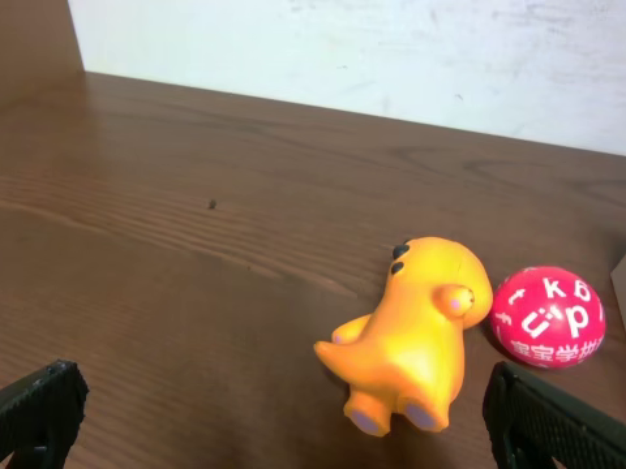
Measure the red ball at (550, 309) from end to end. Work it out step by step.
Real span: about 6.2 cm
Edges: (536, 365), (561, 268)
Apparent span = sqrt((561 - 536)^2 + (365 - 268)^2) = 100 px
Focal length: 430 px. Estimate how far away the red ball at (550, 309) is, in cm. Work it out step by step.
Depth = focal length * real span / apparent span = 430 * 6.2 / 100 = 26.7 cm
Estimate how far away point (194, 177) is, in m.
0.449
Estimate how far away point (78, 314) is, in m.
0.299
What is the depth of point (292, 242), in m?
0.371
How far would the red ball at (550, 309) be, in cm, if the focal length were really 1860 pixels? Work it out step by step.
Depth = focal length * real span / apparent span = 1860 * 6.2 / 100 = 115.3 cm
